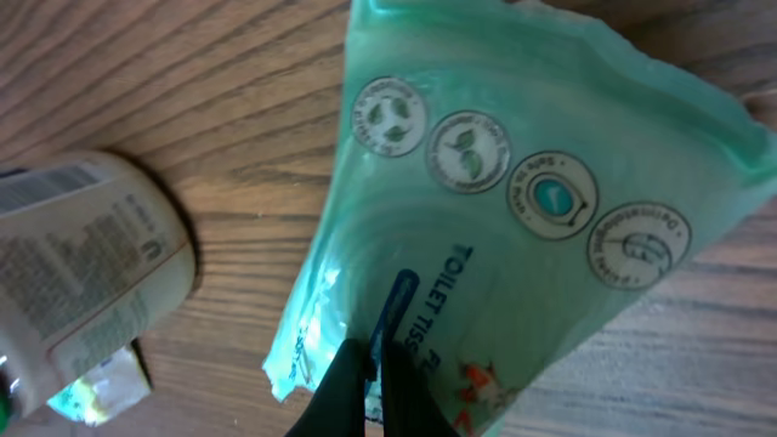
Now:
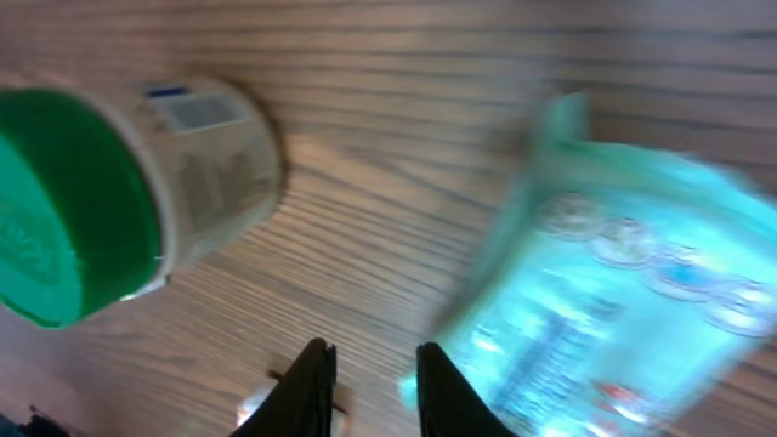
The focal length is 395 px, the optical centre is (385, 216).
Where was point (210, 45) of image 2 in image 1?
[73, 117]
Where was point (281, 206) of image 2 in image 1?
[206, 268]
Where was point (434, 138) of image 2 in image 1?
[308, 119]
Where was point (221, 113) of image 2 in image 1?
[71, 182]
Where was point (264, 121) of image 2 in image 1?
[139, 177]
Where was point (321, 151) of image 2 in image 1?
[211, 187]
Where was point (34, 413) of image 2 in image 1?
out of view
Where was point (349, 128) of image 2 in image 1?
[223, 148]
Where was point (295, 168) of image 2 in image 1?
[198, 217]
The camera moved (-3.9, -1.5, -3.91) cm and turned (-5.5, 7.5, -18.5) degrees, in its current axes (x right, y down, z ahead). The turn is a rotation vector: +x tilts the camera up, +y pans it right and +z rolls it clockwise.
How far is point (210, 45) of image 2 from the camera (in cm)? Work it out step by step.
Match in image 1: (73, 117)
Lens distortion: small
Without the rotation = (73, 117) rotated by (5.5, -7.5, 18.5) degrees = (27, -59)
Parallax in x = 27 - 210 = -183 px
Pixels from centre = 27 - 385 = -358 px
Depth = (focal length · move right - pixels from centre · move ahead) / parallax = (395 · (-3.9) - (-358) · (-3.91)) / (-183) = (-1540.5 - 1399.78) / (-183) = -2940.28 / (-183) = 16.1 cm
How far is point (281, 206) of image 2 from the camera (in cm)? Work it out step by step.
Match in image 1: (206, 268)
Lens distortion: small
Without the rotation = (206, 268) rotated by (5.5, -7.5, 18.5) degrees = (139, 160)
Parallax in x = 139 - 281 = -142 px
Pixels from centre = 139 - 385 = -246 px
Depth = (focal length · move right - pixels from centre · move ahead) / parallax = (395 · (-3.9) - (-246) · (-3.91)) / (-142) = (-1540.5 - 961.86) / (-142) = -2502.36 / (-142) = 17.6 cm
